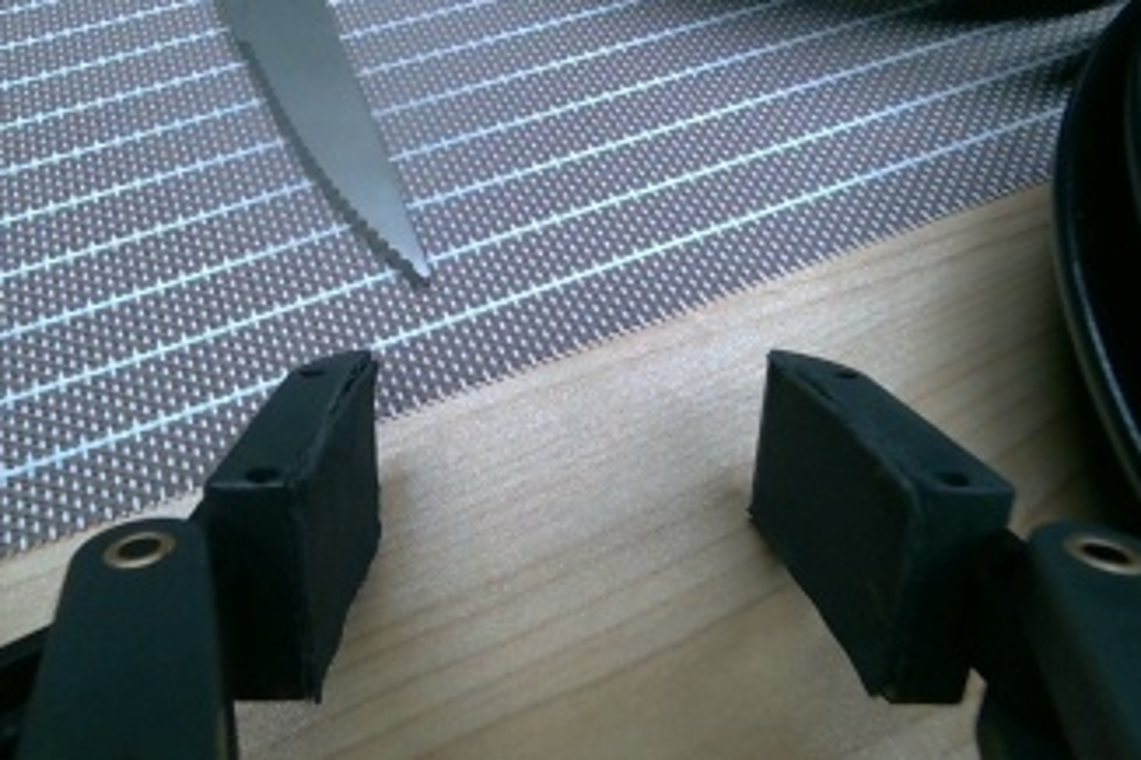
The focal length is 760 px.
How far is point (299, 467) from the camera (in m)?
0.070
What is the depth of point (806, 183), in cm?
13.8
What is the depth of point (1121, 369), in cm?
9.1
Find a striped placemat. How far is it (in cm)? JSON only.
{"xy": [103, 295], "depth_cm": 12.6}
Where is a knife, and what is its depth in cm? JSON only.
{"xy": [323, 103], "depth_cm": 14.8}
